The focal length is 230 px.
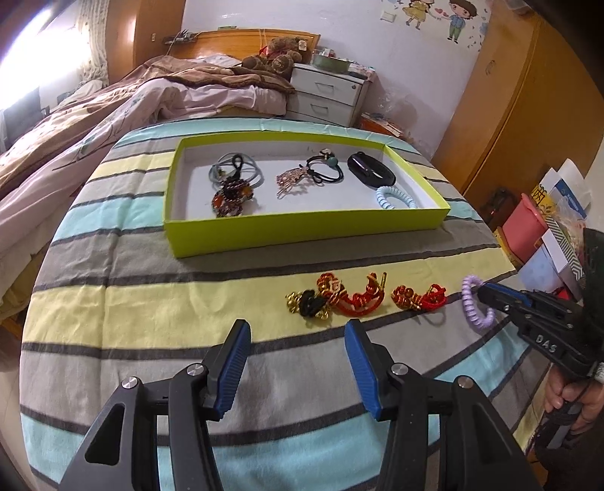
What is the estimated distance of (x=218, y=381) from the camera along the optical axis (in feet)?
0.232

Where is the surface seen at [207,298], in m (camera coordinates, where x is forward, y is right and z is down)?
(0.138, -0.058, 0.021)

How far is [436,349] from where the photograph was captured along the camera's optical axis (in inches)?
5.75

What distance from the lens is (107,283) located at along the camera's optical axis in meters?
0.121

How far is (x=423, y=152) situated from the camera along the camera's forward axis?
1.384 metres

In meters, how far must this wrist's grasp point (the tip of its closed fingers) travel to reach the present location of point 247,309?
0.034

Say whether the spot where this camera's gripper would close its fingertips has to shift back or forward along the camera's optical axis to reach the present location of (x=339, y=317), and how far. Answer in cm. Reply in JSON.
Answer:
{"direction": "forward", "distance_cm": 2.0}

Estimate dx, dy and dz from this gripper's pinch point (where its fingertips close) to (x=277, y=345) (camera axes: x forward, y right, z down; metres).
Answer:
(0.000, -0.013, 0.013)

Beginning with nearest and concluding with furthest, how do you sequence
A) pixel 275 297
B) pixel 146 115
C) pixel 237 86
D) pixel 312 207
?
1. pixel 275 297
2. pixel 312 207
3. pixel 146 115
4. pixel 237 86

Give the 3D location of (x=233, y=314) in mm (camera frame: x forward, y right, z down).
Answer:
(136, -41, 30)

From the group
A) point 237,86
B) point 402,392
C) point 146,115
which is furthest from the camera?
point 237,86

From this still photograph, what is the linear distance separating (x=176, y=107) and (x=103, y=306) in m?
0.794

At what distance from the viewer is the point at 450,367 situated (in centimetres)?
13.7

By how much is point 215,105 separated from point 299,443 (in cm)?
100.5

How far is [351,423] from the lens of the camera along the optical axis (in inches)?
4.23

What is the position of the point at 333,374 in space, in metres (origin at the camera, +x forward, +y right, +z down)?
(0.125, 0.020, 0.065)

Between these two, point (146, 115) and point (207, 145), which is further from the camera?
point (146, 115)

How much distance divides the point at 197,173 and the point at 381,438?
27.8 cm

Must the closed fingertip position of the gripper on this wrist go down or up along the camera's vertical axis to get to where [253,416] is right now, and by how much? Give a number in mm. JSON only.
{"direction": "down", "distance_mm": 46}

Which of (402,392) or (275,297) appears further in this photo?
(275,297)

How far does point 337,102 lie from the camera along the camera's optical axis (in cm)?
101.7

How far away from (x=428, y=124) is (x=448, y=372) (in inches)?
67.69

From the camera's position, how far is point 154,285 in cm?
13.3

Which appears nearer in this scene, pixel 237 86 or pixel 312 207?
pixel 312 207

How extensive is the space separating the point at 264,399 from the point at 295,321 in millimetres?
53

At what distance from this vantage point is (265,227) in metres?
0.155

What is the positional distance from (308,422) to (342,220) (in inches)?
5.55
